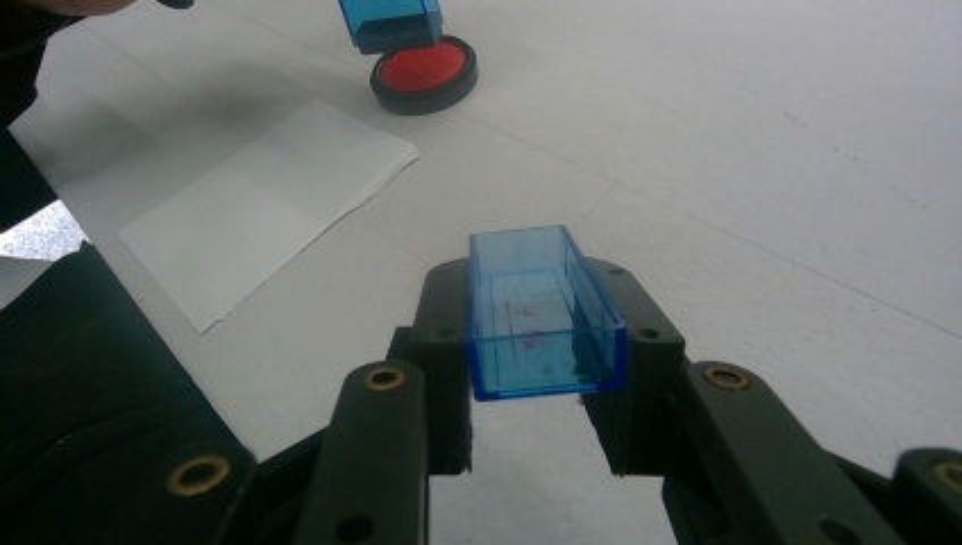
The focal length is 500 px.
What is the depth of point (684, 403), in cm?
7.0
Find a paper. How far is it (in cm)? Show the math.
Position in the image: (232, 228)
Edge pixels: (161, 283), (358, 123)
Size in pixels = sqrt((358 - 161)^2 + (283 - 123)^2) = 254 px
Real size ≈ 14.4 cm
Depth = focal length * real size / size in pixels = 500 * 14.4 / 254 = 28.3 cm
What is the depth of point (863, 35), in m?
0.28
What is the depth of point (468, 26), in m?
0.35
